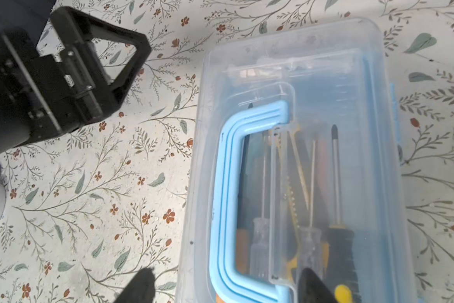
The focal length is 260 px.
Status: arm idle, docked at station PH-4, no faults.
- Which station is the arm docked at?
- Station PH-4
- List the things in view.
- Clear plastic box, blue handle, screwdrivers, floral cloth, black robot parts
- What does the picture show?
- A clear plastic box with a blue handle, holding screwdrivers and other tools, sits on a floral-patterned cloth near black robot parts.
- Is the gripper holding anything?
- No, the gripper doesn't appear to be holding anything.
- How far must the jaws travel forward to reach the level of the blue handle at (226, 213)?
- approx. 3.1 in
